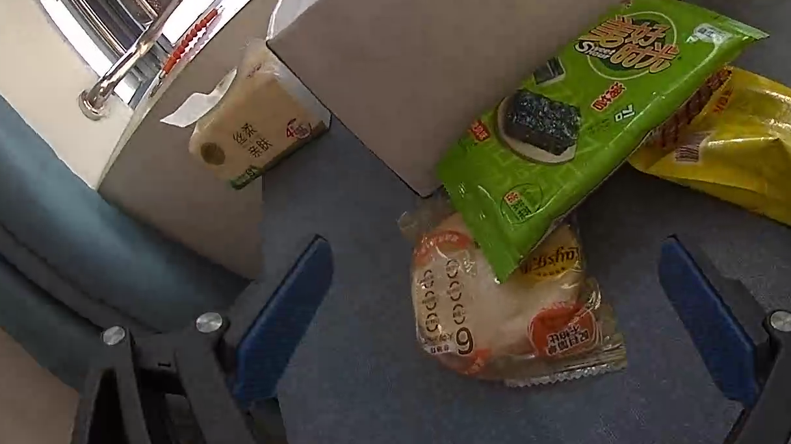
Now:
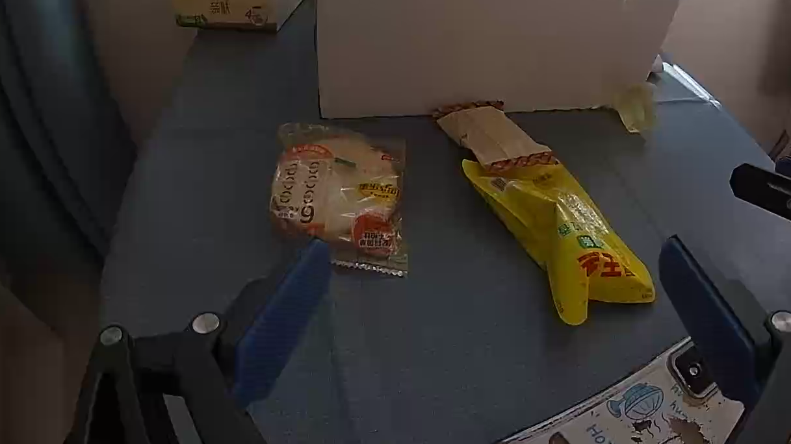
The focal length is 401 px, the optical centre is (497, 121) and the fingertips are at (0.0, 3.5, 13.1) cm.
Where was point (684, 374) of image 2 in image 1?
out of view
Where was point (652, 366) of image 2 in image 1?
out of view
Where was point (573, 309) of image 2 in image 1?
out of view
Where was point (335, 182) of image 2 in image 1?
[484, 279]
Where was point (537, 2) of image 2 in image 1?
out of view
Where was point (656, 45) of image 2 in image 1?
out of view
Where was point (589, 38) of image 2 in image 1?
out of view
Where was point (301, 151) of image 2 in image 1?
[432, 246]
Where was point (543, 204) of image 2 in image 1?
[760, 148]
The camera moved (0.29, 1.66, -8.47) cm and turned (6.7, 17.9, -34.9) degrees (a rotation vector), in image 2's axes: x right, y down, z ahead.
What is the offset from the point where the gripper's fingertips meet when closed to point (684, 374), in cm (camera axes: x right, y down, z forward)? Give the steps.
Match in image 1: out of view, so can't triangulate
Estimated depth ≈ 16.0 cm
Right of the camera ≈ 9.7 cm
Down from the camera ≈ 13.1 cm
Offset = (right, down, depth) − fingertips = (9.7, 13.1, 16.0) − (0.0, 3.5, 13.1) = (9.7, 9.6, 2.9) cm
Between the fingers? no
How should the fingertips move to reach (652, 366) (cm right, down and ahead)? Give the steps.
Match in image 1: out of view, so can't triangulate
Estimated depth ≈ 16.4 cm
Right of the camera ≈ 7.8 cm
Down from the camera ≈ 12.4 cm
Offset = (right, down, depth) − fingertips = (7.8, 12.4, 16.4) − (0.0, 3.5, 13.1) = (7.8, 8.9, 3.3) cm
Between the fingers? no
